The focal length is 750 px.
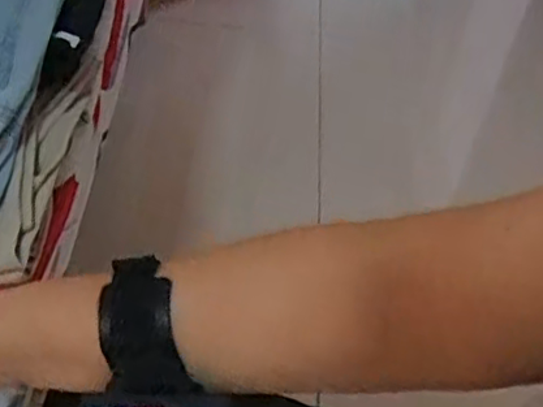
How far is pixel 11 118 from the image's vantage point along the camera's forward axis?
1.607 feet

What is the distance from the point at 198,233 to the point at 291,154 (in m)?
0.280

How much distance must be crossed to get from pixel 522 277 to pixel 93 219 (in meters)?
1.349

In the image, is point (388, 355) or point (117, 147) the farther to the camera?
point (117, 147)

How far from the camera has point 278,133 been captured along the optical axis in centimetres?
144.3

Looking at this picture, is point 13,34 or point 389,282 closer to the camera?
point 389,282

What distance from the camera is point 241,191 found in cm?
154.9

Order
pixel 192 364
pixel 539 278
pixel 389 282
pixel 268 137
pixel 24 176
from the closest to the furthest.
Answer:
1. pixel 539 278
2. pixel 389 282
3. pixel 192 364
4. pixel 24 176
5. pixel 268 137

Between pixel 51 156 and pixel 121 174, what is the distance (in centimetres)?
102.5

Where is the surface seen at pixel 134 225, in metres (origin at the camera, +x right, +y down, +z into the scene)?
(-0.292, 0.047, 1.588)

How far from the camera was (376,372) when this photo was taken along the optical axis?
0.356 m

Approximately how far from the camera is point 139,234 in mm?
1598

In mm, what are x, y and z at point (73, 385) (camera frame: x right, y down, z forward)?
(-98, 90, 370)

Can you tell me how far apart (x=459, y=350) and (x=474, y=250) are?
1.97 inches

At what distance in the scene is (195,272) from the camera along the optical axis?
0.360 metres

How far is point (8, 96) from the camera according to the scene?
49.4 cm

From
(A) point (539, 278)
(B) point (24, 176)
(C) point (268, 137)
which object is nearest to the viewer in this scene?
(A) point (539, 278)

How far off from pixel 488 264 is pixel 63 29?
358 millimetres

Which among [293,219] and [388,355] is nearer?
[388,355]

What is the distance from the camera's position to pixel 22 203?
0.488m

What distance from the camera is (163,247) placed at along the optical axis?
1.611 m

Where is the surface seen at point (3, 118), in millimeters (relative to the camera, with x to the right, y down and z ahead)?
(-180, -56, 488)

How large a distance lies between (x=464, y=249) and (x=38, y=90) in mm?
334
